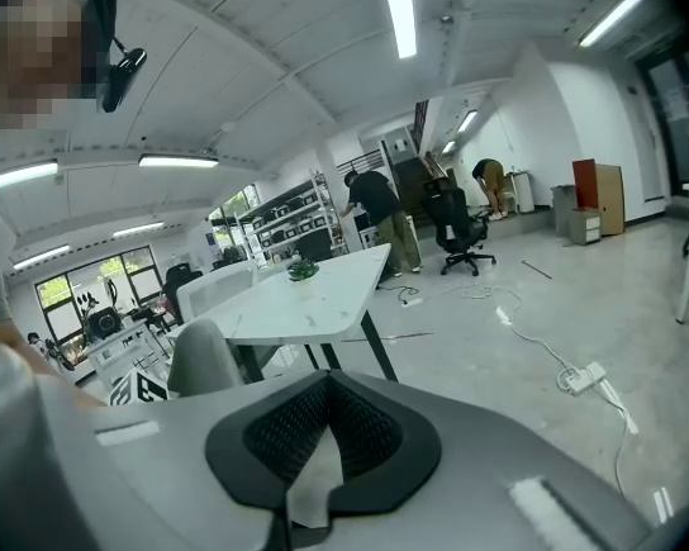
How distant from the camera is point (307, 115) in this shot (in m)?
2.60

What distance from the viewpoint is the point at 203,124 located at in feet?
5.82

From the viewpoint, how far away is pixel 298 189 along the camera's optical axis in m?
3.17

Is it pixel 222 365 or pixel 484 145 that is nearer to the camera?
pixel 222 365

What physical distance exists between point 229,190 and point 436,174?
6.04 metres

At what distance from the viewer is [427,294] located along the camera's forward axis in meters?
1.90

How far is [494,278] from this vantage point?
1695 mm

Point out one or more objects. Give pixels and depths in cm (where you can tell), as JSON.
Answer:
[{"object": "white power strip", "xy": [578, 376]}, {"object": "table", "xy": [305, 297], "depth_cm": 43.4}]

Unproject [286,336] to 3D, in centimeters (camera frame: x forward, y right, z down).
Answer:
(27.2, -8.6, 9.2)

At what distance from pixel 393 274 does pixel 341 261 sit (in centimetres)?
208.8

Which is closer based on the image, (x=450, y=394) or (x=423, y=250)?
(x=450, y=394)

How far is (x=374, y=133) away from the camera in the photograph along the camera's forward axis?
8.10m

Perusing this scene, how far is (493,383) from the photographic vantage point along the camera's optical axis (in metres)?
0.76

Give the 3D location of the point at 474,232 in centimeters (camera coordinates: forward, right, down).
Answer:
(185.3, 140.4, -46.3)

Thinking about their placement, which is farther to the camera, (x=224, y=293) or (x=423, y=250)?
(x=423, y=250)

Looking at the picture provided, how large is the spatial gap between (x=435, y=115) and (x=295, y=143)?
3065mm

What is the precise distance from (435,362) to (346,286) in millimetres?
966

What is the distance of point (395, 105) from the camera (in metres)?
2.59
